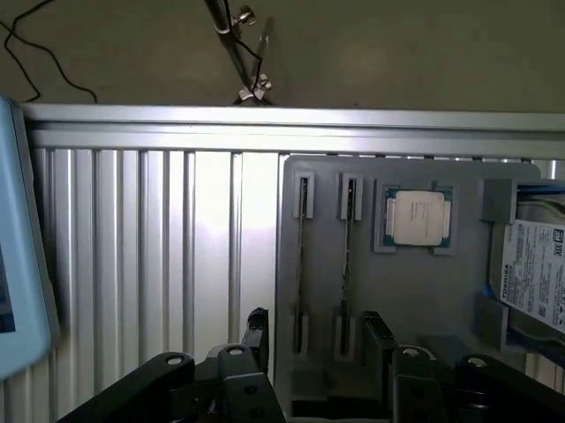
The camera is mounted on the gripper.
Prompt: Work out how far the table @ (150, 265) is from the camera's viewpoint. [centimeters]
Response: 29.4 centimeters

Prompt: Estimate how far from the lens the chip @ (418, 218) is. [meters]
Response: 0.267 meters

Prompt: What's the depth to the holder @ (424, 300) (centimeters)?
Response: 28.3 centimeters

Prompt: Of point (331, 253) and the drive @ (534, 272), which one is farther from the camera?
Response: Point (331, 253)

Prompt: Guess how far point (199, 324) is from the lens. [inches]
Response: 11.6 inches

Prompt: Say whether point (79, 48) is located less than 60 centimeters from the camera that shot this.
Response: No

